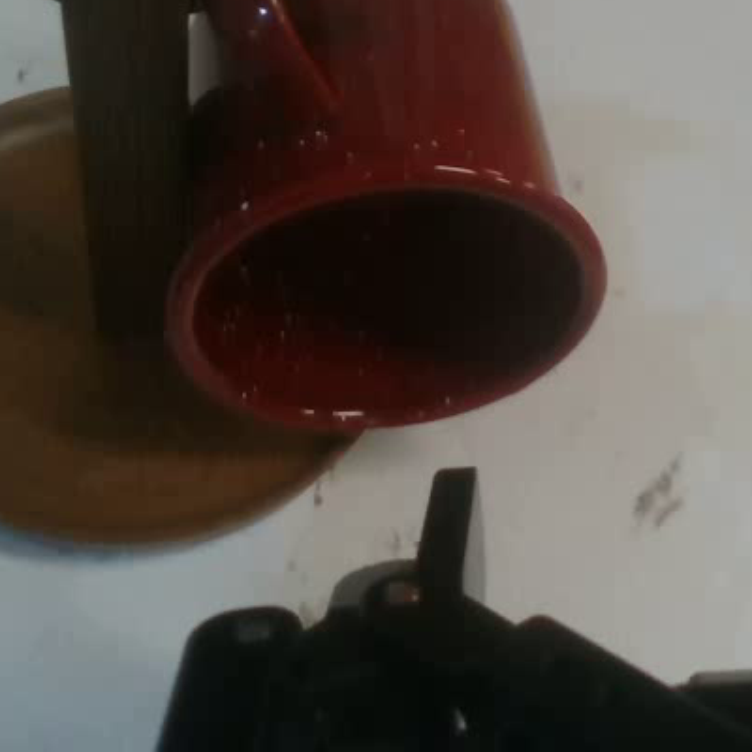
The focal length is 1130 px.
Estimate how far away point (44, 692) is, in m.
0.276
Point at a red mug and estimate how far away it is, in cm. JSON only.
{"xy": [388, 267], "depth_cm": 31.3}
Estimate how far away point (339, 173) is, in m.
0.220
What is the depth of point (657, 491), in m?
0.346
